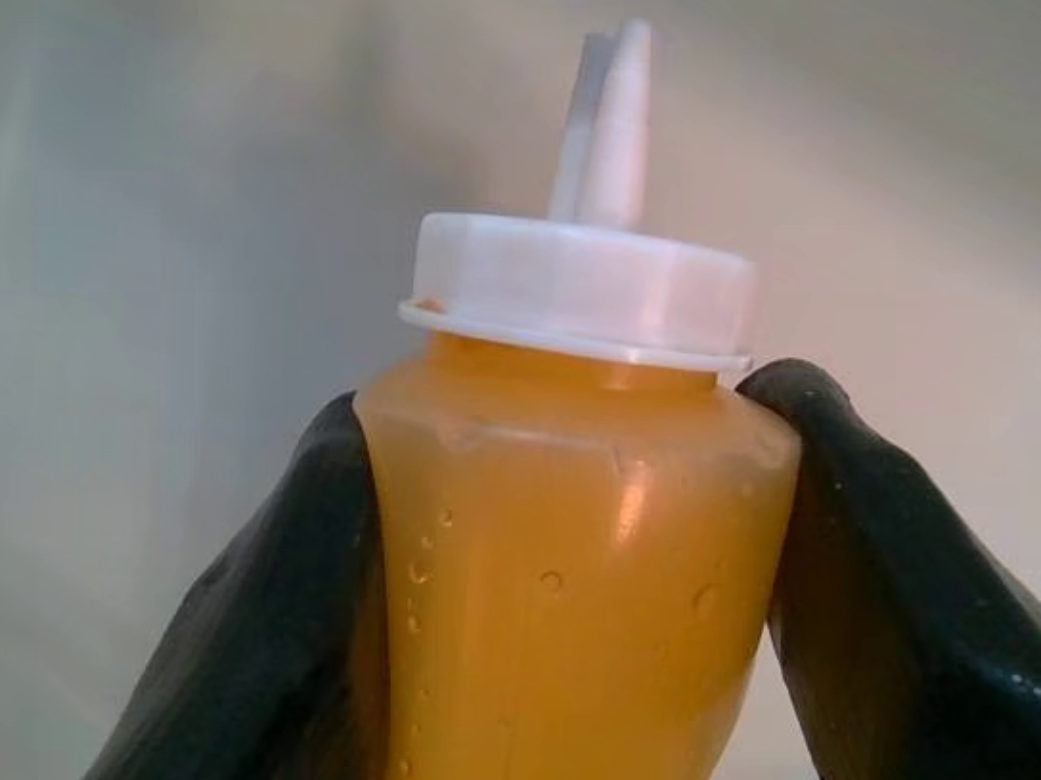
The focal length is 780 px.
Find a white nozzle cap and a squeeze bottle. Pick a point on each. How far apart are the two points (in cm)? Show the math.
White nozzle cap: at (573, 283), depth ≈ 6.7 cm
Squeeze bottle: at (586, 499), depth ≈ 6.2 cm
Gap across the image ≈ 1.8 cm
Depth gap = 6.7 - 6.2 = 0.5 cm
Straight-line distance = √(gap across the image² + depth gap²) = √(1.8² + 0.5²) = 1.9 cm
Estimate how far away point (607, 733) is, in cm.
6.8
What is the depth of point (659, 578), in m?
0.065
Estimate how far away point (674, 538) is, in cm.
6.5
